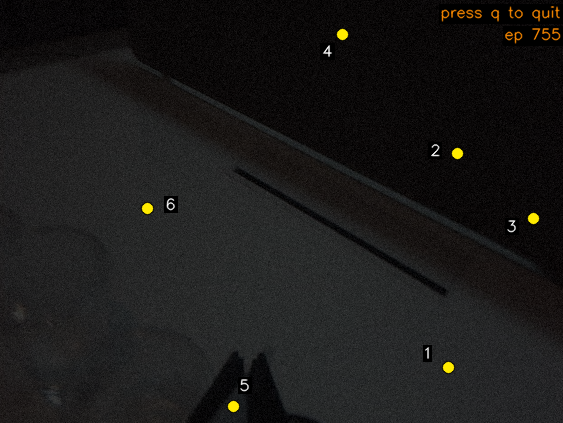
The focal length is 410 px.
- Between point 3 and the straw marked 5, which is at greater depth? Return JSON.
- {"value": "point 3"}
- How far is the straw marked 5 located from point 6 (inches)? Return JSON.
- {"value_in": 20.7}
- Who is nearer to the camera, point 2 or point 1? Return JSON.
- {"value": "point 1"}
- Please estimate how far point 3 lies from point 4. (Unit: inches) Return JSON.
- {"value_in": 14.3}
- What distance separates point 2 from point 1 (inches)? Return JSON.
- {"value_in": 11.2}
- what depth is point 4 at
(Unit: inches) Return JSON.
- {"value_in": 23.0}
